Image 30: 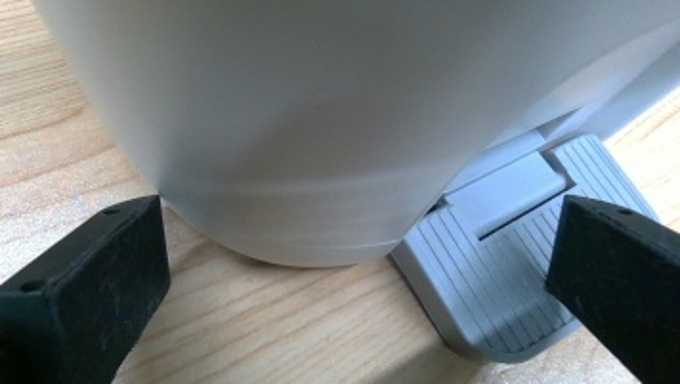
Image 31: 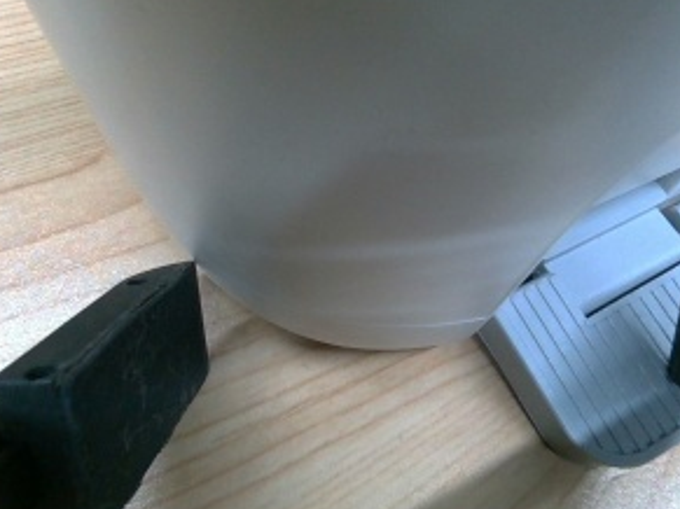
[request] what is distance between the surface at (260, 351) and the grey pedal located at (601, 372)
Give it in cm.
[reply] 6.7 cm
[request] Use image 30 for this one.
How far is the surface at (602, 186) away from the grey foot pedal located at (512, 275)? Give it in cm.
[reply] 3.1 cm
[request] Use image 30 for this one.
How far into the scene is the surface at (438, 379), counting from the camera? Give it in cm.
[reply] 9.9 cm
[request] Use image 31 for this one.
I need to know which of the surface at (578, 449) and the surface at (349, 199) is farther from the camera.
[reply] The surface at (578, 449)
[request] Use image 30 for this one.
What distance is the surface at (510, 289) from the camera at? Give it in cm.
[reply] 10.0 cm
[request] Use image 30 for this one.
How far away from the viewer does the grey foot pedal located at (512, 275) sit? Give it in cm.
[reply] 10.2 cm
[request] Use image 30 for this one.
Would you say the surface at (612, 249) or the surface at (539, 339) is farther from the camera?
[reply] The surface at (539, 339)
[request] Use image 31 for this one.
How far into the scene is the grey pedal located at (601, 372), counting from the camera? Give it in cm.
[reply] 9.3 cm
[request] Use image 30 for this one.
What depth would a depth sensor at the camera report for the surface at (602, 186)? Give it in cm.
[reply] 10.5 cm
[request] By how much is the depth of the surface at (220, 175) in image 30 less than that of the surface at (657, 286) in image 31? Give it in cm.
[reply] 2.7 cm
